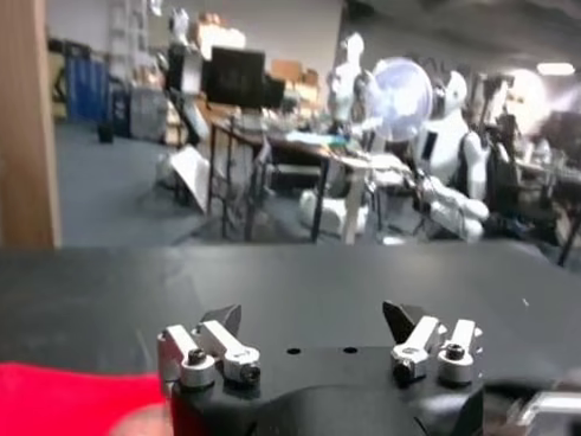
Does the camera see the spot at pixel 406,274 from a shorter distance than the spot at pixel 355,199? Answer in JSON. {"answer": true}
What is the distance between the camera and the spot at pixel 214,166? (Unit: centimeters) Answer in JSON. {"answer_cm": 342}
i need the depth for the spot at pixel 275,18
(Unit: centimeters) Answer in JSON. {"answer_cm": 645}
